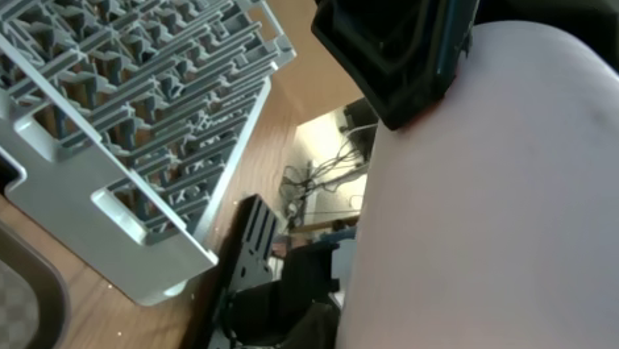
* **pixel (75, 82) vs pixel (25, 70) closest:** pixel (25, 70)
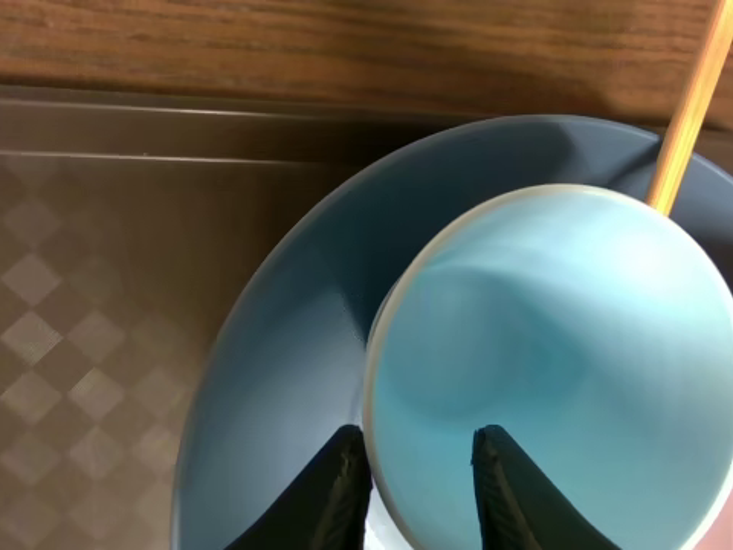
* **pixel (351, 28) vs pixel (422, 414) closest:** pixel (422, 414)
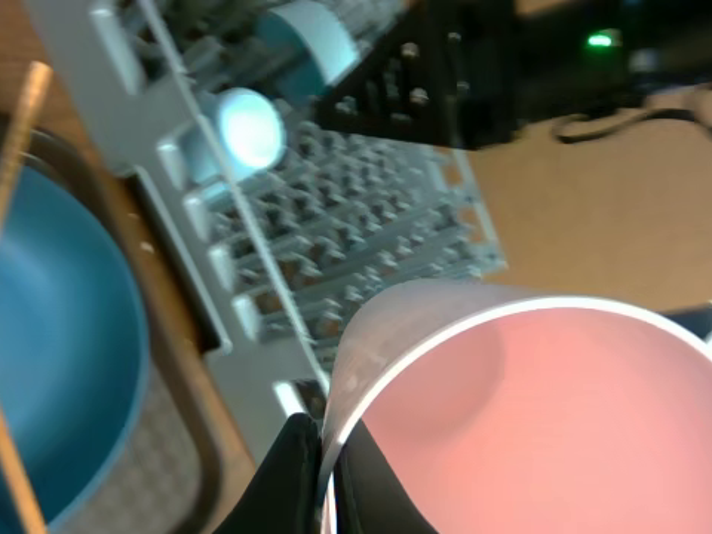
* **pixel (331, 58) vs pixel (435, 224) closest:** pixel (331, 58)
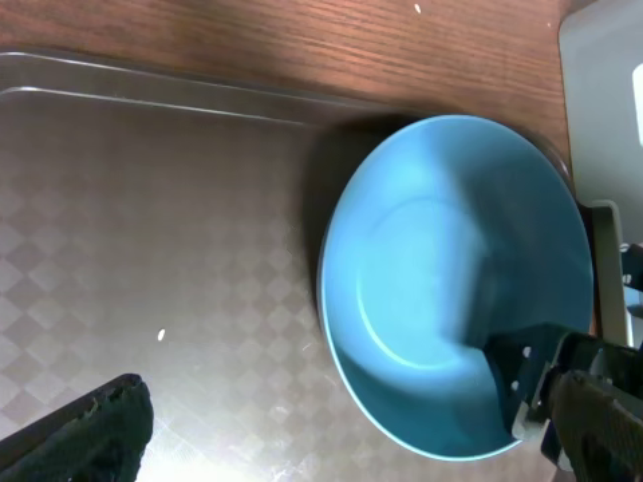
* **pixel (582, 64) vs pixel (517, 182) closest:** pixel (517, 182)
